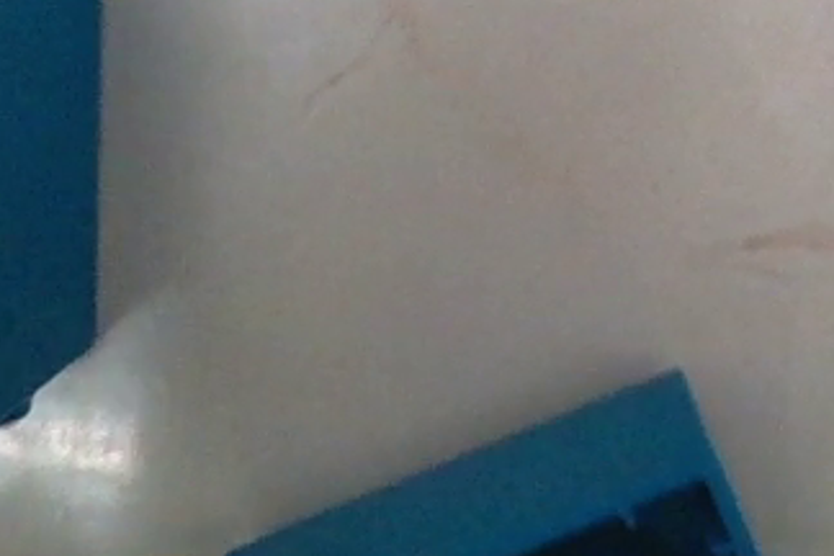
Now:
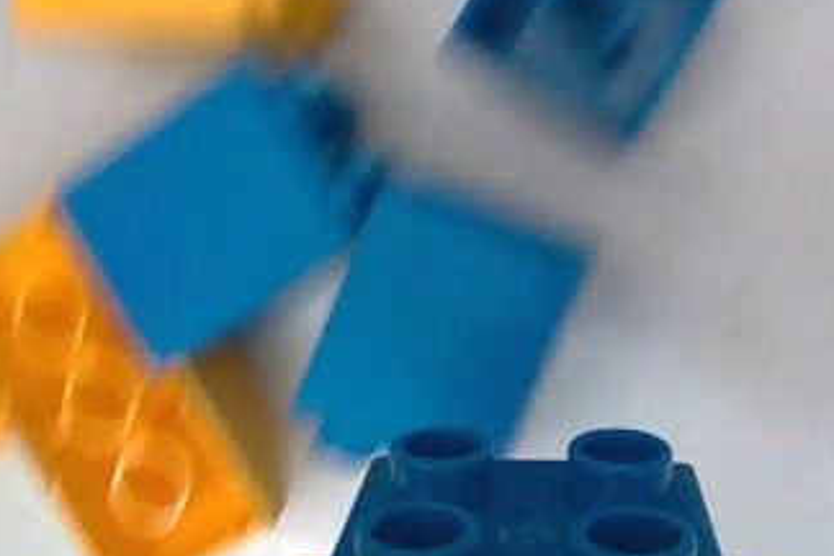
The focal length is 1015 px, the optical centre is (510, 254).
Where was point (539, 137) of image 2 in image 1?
out of view
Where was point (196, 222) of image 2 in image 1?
out of view
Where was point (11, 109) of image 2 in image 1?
out of view
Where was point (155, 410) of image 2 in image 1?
out of view
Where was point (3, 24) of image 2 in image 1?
out of view
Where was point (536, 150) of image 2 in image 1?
out of view
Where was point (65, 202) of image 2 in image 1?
out of view
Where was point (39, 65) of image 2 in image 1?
out of view
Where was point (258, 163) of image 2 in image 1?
out of view
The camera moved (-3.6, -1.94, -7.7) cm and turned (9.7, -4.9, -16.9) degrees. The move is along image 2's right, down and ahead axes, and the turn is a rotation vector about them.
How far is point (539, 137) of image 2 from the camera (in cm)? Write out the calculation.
Match in image 1: out of view, so can't triangulate
Estimated depth ≈ 17.3 cm
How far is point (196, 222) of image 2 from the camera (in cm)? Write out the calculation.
Match in image 1: out of view, so can't triangulate
Estimated depth ≈ 15.1 cm
